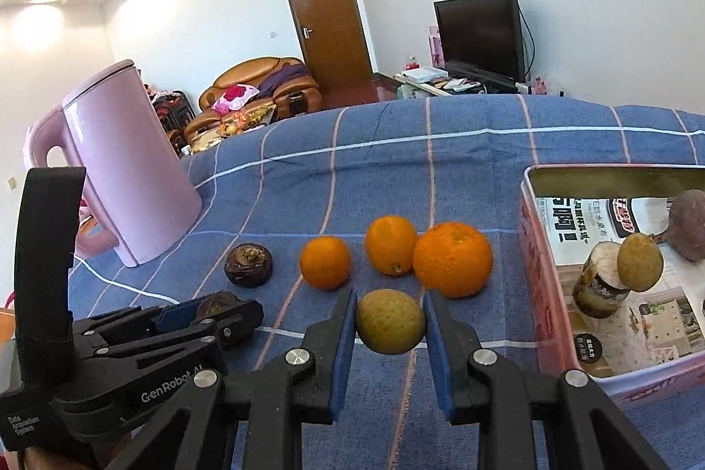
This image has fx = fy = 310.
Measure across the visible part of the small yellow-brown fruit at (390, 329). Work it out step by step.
Actual size ~ 2.5 cm
Edge pixels: (390, 288), (390, 355)
Size in the image = 355 - 288 = 67 px
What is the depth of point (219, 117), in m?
2.707
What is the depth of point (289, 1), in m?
3.136
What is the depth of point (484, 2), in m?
1.217
